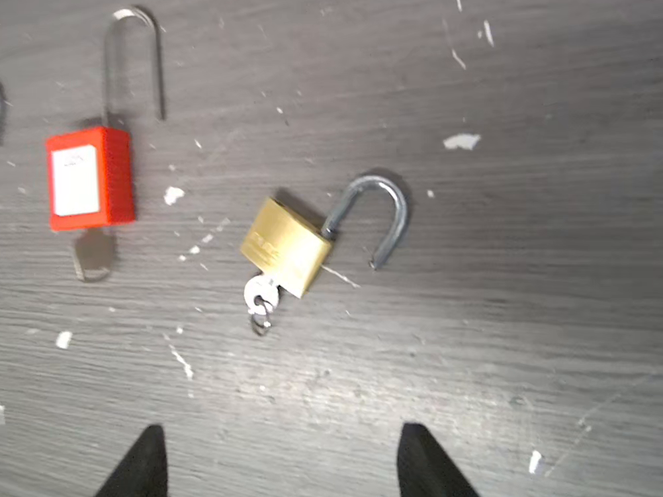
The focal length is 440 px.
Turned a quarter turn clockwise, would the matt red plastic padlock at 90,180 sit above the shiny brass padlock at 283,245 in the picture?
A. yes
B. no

A.

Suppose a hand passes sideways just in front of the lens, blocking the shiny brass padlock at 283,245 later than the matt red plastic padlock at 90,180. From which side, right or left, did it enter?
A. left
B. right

A.

